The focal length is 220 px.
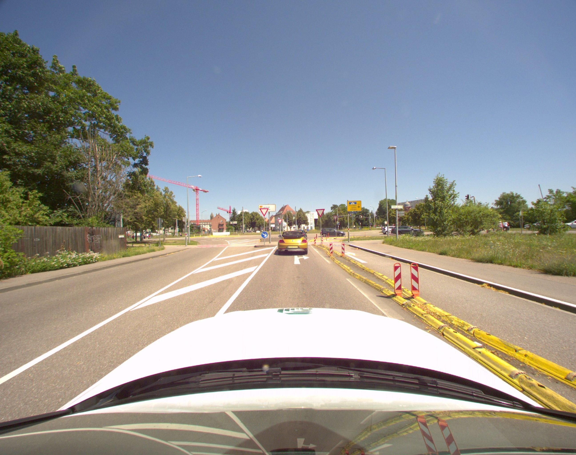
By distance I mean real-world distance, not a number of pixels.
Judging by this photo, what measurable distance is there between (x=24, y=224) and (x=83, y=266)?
3617 mm

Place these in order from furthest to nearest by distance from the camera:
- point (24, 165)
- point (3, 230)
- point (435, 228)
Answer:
point (435, 228) → point (24, 165) → point (3, 230)

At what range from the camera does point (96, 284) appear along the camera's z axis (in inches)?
276

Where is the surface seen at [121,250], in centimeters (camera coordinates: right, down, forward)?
(-1212, 167, 1529)

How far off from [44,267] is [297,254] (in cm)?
1171

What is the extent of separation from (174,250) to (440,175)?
83.4 ft

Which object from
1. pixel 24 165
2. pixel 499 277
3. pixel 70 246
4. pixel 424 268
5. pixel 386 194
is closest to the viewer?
pixel 499 277

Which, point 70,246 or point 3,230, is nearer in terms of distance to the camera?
point 3,230

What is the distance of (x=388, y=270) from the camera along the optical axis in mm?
7682

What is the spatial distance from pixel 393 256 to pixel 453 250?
105 inches

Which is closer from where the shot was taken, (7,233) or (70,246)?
(7,233)

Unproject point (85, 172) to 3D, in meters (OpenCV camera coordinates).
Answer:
(-13.59, -3.48, 14.18)

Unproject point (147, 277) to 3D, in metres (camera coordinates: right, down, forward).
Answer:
(-5.28, 1.83, 7.87)

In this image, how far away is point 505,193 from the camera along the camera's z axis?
233 feet

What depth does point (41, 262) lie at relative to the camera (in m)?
9.37

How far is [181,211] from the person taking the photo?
34641mm

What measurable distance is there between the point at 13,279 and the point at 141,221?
33.3 metres

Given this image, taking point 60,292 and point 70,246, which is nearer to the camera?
point 60,292

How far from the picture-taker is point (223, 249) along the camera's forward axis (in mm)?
19047

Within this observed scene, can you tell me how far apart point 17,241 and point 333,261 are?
41.0 feet

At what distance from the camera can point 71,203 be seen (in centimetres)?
1518

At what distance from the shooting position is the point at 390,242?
17079 mm

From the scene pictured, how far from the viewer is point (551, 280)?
210 inches
